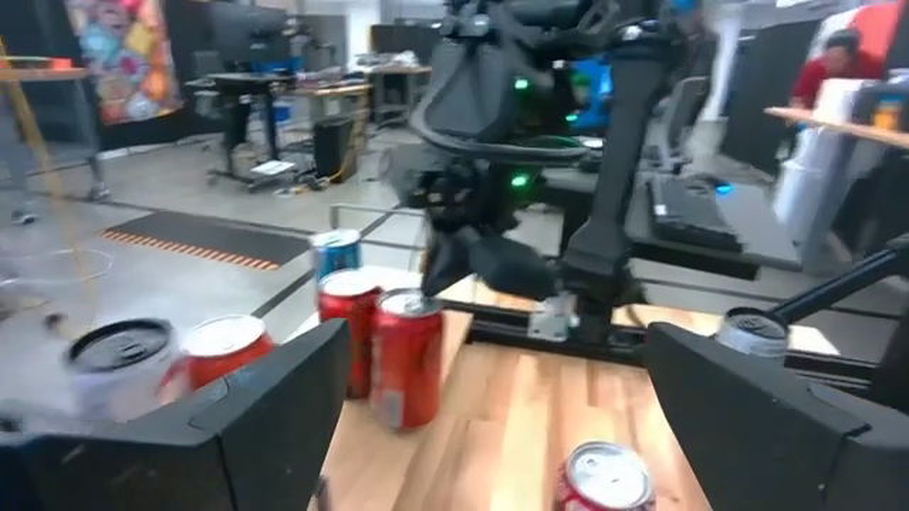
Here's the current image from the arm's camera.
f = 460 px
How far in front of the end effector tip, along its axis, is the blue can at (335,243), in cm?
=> 37.2
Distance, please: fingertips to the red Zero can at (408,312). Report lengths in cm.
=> 29.7
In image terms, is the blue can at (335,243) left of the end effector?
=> Yes.
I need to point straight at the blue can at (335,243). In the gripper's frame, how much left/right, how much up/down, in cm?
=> left: 14.3 / down: 9.6
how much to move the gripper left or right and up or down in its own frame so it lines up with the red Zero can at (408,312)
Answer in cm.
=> left: 5.5 / down: 12.5
